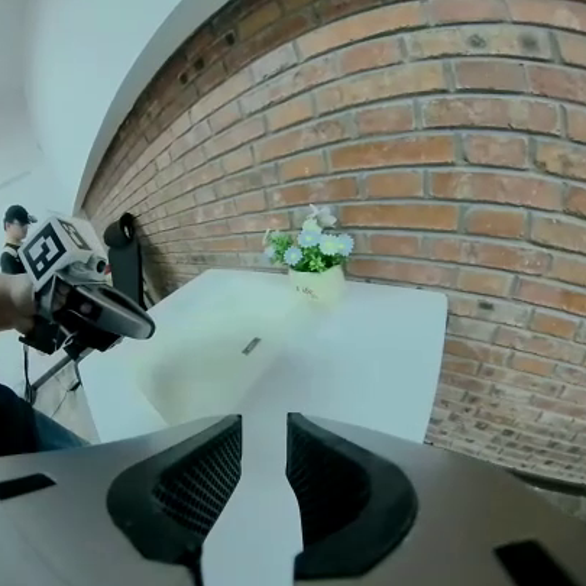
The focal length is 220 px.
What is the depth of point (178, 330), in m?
0.57
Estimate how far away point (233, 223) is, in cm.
66.6
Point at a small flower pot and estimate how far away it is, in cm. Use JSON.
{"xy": [324, 287], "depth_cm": 44.7}
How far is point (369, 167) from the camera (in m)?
0.35
